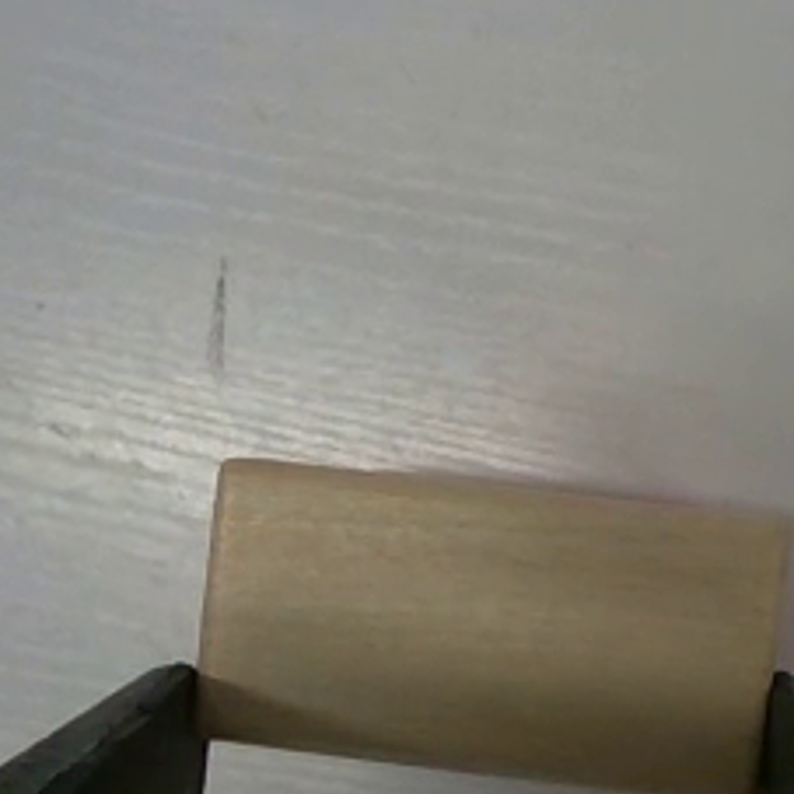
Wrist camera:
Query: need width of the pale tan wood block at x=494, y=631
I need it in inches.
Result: approx. 1.2 inches
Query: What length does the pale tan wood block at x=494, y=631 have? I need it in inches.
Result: approx. 2.3 inches
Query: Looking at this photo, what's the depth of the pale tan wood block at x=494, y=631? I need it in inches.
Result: approx. 5.5 inches
